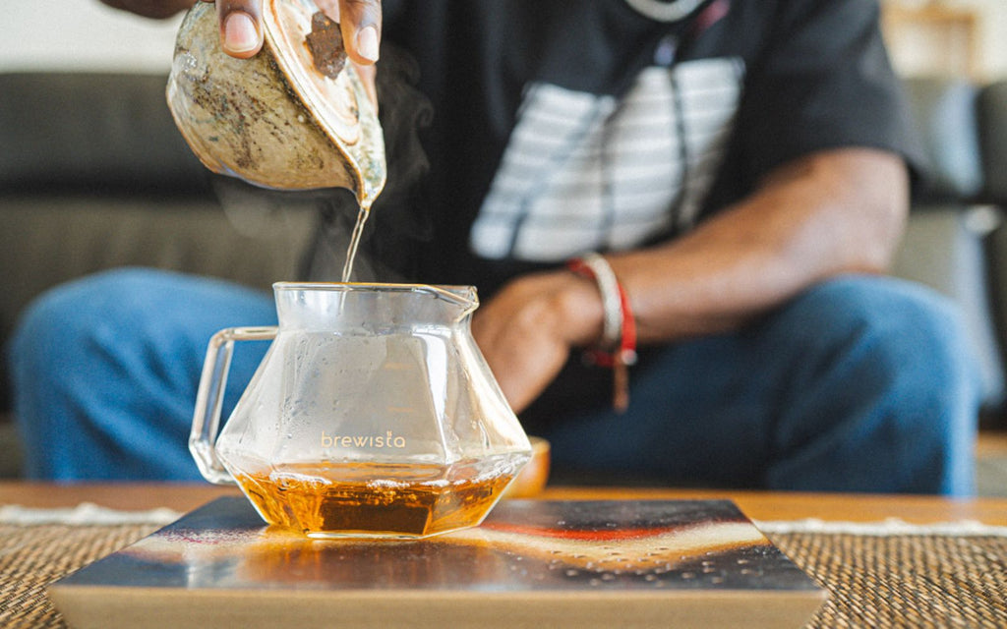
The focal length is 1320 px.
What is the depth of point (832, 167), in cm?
105.5
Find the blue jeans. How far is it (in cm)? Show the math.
Pixel: (680, 418)
Opposite edges: (17, 375), (976, 404)
Size in pixels = √((976 - 17)² + (404 - 375)²) = 959 px
True size ≈ 72.0 cm
Distance = focal length · true size / size in pixels = 1320 · 72.0 / 959 = 99.1 cm
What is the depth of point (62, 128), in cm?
153.7
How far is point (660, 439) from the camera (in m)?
1.067
